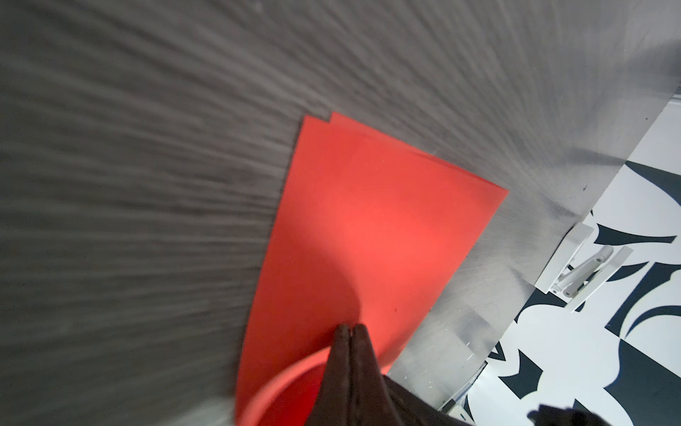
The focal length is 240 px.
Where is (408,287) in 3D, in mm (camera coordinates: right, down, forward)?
(28, 37, 112)

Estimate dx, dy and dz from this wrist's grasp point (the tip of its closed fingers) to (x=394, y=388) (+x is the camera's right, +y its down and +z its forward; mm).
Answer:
(22, 28, 15)

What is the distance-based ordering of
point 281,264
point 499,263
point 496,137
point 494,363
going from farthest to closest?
point 494,363 → point 499,263 → point 496,137 → point 281,264

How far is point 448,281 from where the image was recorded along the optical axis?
149 millimetres

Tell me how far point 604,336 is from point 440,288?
668 millimetres

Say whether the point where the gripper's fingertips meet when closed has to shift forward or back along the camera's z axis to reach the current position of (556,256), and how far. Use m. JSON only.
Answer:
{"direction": "forward", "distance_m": 0.356}

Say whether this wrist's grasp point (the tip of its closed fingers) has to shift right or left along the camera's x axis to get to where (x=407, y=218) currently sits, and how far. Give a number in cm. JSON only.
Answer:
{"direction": "right", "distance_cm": 2.2}

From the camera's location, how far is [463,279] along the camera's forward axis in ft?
0.552

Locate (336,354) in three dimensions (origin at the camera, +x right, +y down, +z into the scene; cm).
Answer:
(-0.4, 4.4, 7.5)

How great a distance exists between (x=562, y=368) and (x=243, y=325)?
799mm

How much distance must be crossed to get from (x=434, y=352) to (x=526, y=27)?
0.768 ft

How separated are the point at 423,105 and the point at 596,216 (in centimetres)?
73.9

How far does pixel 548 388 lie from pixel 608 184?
465 mm

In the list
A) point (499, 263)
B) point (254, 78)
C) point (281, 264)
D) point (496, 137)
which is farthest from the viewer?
point (499, 263)

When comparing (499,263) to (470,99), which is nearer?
(470,99)

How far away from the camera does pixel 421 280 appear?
0.390 feet

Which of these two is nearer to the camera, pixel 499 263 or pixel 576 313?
pixel 499 263

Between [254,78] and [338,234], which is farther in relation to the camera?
[338,234]

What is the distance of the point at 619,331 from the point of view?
1.655 ft

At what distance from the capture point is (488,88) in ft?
0.266

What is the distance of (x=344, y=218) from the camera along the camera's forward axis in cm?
6.6

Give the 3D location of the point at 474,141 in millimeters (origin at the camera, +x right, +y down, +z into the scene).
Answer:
(48, -22, 91)

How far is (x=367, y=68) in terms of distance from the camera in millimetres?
51

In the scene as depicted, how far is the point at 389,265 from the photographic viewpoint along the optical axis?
92 mm

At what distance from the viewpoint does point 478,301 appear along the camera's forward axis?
235mm

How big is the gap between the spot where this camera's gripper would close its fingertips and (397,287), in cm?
3.0
